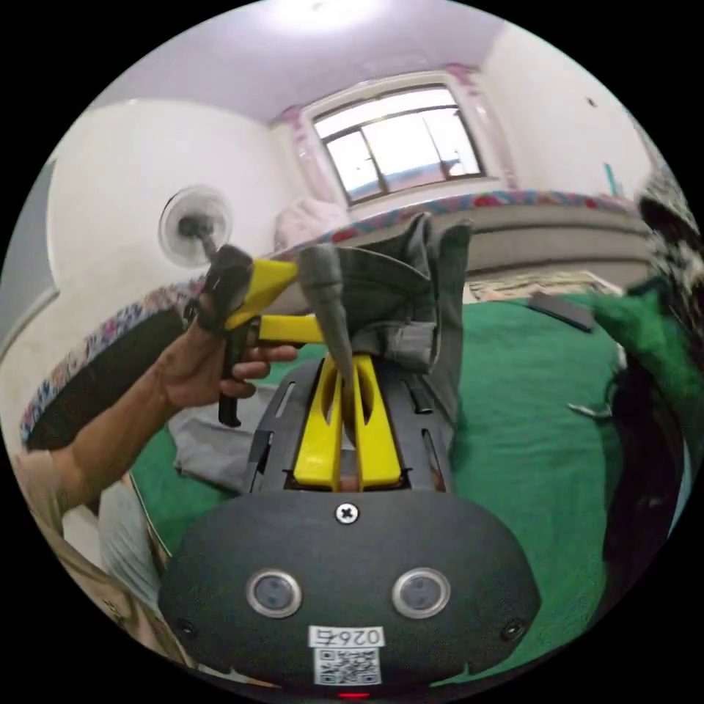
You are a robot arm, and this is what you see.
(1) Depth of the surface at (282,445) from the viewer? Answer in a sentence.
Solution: The camera is 6.7 centimeters from the surface at (282,445).
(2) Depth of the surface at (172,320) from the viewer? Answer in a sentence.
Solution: The camera is 106.6 centimeters from the surface at (172,320).
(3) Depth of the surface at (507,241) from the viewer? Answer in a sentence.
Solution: The camera is 87.2 centimeters from the surface at (507,241).
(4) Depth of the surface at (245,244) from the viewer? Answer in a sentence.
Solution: The camera is 183.4 centimeters from the surface at (245,244).
